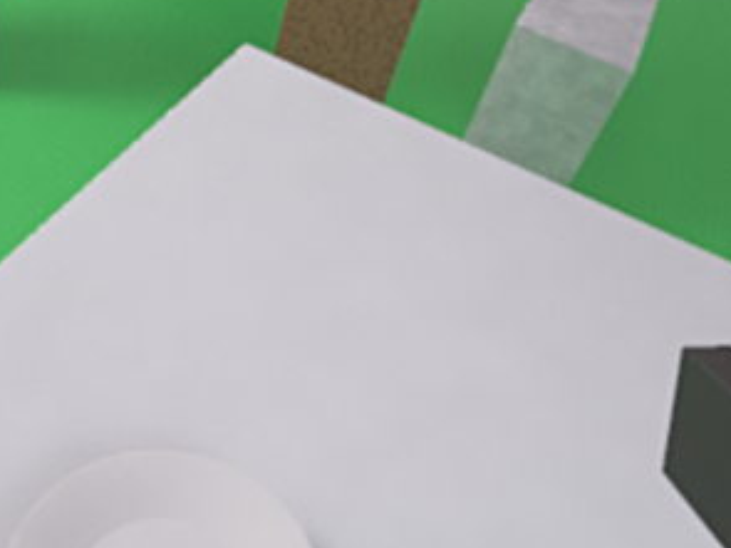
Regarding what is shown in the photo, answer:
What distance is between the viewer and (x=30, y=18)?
80.18 inches

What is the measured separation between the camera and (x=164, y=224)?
766 mm

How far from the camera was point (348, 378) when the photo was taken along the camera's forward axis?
702 millimetres

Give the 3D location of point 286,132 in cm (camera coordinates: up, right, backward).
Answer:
(14.2, -8.1, -91.5)

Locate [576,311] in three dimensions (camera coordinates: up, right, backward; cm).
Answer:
(-3.5, 18.9, -84.3)

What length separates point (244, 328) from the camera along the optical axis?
2.320 feet

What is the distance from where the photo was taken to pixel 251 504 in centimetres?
57.6

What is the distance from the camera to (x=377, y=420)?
681 millimetres

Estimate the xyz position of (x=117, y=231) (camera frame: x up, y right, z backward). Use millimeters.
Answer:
(36, -209, -743)

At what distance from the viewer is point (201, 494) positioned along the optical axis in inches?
22.64

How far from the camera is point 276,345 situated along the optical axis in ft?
2.31

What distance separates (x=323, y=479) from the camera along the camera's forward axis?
627 mm
